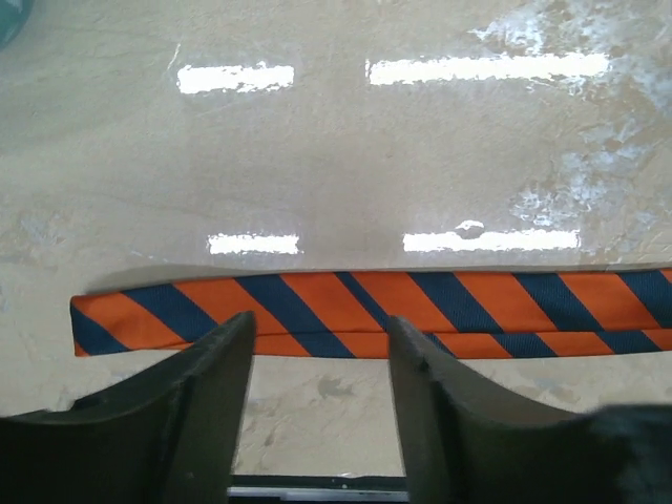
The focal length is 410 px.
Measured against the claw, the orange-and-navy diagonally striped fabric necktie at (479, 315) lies right.
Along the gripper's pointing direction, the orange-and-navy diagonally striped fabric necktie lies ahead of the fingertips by 44 mm.
